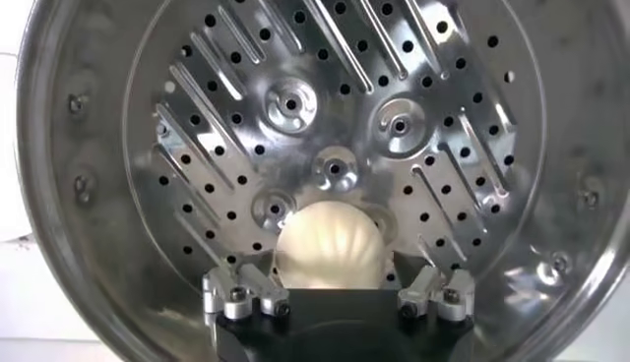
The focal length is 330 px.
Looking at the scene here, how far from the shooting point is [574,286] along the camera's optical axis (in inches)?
7.02

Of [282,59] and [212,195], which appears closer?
[282,59]

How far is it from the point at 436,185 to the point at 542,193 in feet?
0.227

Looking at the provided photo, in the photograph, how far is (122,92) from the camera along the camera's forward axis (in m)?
0.195

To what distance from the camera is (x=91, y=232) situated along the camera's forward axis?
18.4cm

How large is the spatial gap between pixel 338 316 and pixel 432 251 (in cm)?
12.4

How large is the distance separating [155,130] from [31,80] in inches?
3.10

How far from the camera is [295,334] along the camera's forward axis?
13.3 centimetres

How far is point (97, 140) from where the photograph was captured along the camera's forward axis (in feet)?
0.622

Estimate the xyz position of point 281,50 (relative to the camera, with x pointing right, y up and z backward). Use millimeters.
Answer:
(-23, 83, -201)

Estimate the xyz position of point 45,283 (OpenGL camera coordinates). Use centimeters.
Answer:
(-35.0, -12.7, -41.5)

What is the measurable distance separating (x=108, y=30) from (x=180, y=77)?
47 millimetres

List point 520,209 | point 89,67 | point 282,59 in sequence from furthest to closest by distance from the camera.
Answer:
point 520,209
point 282,59
point 89,67

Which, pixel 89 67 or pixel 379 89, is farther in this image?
pixel 379 89

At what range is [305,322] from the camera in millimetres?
141

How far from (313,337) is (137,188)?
16.7 cm

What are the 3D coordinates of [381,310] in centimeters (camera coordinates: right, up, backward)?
(2.9, -5.8, -15.0)

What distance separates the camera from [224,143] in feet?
0.720

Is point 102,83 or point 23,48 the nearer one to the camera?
point 23,48

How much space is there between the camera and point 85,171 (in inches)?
7.19

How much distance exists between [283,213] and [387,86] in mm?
112

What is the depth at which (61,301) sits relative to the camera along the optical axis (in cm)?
42.3

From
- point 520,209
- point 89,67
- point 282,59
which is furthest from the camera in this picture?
point 520,209
